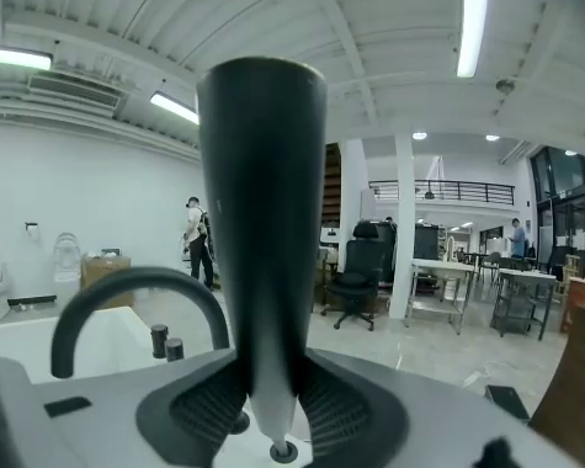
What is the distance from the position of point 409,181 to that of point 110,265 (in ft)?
13.18

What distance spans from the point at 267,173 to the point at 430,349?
2226mm

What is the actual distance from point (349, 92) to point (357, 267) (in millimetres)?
2360

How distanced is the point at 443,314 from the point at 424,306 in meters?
0.78

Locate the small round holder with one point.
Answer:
[278, 450]

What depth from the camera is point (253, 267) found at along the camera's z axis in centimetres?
5.8

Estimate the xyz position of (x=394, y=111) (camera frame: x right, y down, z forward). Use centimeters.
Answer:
(153.7, -185.2, 242.7)

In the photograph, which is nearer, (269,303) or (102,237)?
(269,303)

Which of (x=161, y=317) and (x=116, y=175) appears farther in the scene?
(x=116, y=175)

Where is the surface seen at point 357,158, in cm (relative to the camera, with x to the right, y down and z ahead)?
(147.5, -171.9, 405.8)

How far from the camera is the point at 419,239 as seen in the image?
2.52 metres

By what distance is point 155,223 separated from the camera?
2.89m

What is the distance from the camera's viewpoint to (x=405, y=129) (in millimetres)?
2403

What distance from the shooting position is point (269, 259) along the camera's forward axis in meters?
0.06

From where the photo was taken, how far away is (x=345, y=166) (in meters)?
3.20

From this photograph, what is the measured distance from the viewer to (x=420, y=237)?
2.52 metres

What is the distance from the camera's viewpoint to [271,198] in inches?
2.11

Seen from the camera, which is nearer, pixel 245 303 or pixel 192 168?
pixel 245 303
